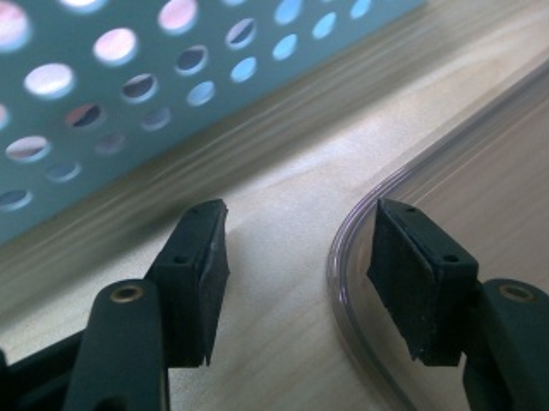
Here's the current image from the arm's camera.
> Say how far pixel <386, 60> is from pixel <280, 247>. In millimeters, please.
Around 82mm, point to point.
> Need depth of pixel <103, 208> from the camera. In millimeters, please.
Estimated at 122mm.
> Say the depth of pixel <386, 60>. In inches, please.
That's 5.6in.
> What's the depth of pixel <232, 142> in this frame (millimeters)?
Somewhere near 130mm.
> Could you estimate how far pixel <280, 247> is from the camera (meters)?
Roughly 0.120m from the viewpoint.
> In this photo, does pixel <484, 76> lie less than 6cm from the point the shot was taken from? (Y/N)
N
